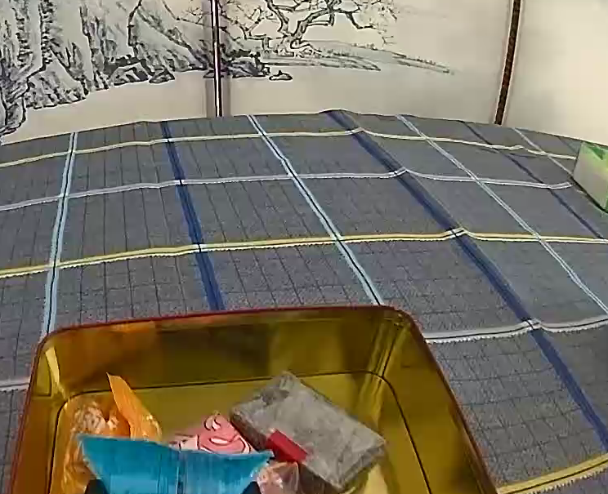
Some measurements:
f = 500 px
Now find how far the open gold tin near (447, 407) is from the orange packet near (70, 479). Around 6.4 in.
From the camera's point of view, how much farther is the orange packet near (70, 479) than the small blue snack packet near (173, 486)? Roughly 3.3 in.
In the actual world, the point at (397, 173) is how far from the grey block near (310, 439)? Somewhere around 14.0 in.
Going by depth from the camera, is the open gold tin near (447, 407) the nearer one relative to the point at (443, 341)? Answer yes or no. yes
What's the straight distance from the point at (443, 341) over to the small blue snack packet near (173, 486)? The distance is about 9.6 in.
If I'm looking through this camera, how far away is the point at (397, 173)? Close to 19.9 in.
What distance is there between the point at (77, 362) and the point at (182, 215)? ~7.8 in
